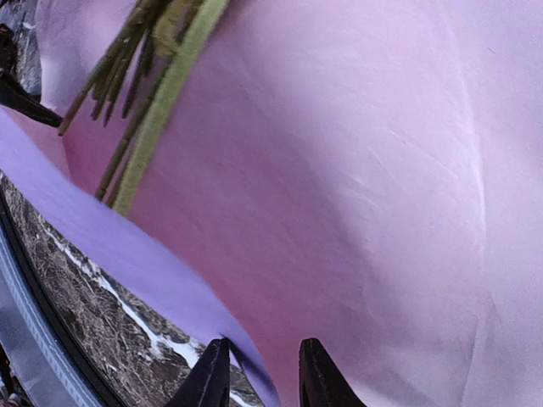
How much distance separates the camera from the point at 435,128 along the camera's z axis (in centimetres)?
7.5

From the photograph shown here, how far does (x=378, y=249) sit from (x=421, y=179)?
0.026m

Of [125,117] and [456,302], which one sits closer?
[456,302]

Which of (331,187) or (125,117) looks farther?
(125,117)

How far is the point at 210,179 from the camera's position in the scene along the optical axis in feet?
0.367

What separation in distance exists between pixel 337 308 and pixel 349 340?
14 mm

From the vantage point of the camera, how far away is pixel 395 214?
8.4 centimetres

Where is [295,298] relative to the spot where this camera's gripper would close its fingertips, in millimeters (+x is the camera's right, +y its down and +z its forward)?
(11, -18, 8)

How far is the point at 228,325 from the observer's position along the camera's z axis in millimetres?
116

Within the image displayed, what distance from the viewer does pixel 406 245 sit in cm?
8.3

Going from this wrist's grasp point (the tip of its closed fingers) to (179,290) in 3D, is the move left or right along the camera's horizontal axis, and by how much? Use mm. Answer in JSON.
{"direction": "left", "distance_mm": 39}

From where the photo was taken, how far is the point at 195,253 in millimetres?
119

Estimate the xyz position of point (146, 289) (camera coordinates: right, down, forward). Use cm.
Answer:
(-6.0, 4.4, 13.7)

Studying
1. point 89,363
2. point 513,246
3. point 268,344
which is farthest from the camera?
point 89,363

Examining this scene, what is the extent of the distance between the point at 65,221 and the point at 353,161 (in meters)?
0.184

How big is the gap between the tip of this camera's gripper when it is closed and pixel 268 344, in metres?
0.017

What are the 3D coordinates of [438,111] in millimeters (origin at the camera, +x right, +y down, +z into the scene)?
(53, -28, 74)

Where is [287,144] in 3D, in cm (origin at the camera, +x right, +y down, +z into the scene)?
(0.8, -2.0, 9.7)

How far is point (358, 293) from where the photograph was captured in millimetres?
91

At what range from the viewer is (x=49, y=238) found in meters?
0.190

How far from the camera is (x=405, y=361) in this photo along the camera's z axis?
85 mm

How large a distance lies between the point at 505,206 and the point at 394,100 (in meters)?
0.048

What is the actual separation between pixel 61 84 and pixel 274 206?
18.6cm

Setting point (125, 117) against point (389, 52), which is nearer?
point (389, 52)

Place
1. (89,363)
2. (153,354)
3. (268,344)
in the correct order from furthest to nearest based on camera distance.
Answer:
(89,363), (153,354), (268,344)

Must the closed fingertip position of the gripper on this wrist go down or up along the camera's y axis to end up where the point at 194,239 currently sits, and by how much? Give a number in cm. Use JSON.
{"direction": "up", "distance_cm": 3.7}

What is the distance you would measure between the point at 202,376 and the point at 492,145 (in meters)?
0.107
